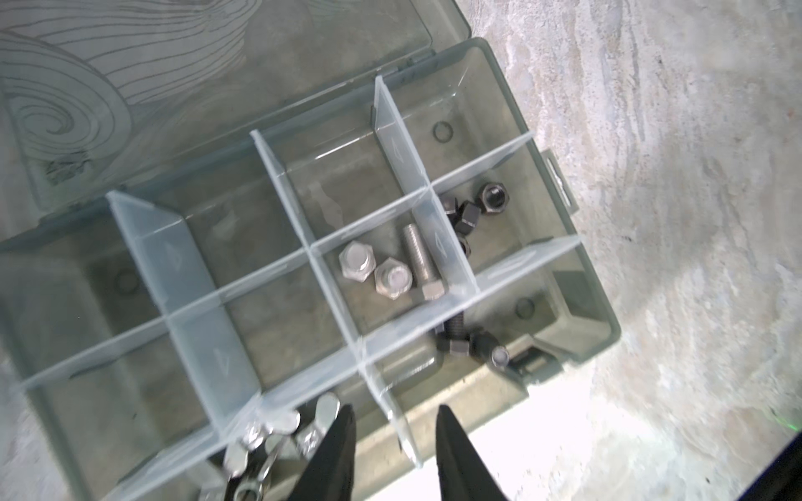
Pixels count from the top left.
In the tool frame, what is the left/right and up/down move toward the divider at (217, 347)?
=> left: 10.1 cm, down: 2.9 cm
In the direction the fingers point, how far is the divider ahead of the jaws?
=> 6.4 cm
